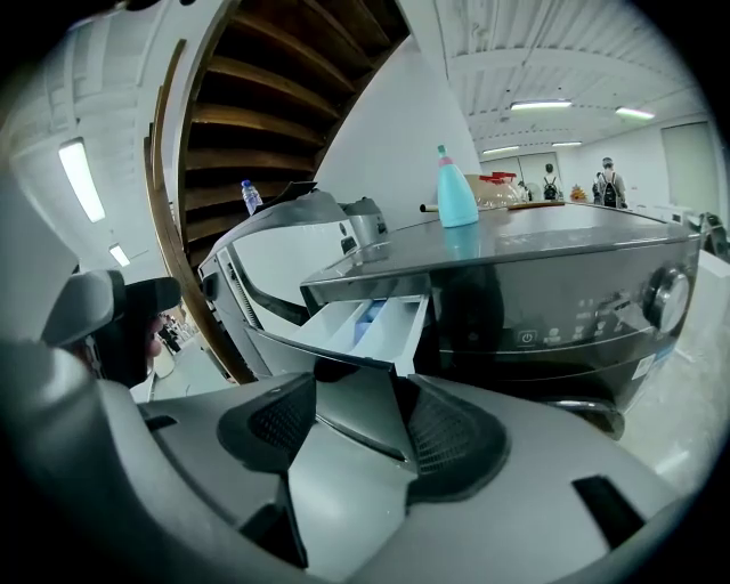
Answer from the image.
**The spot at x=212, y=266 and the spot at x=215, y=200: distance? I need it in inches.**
33.3 inches

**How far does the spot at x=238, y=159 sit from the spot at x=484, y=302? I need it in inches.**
60.6 inches

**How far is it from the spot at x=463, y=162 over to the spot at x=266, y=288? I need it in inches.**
66.9 inches

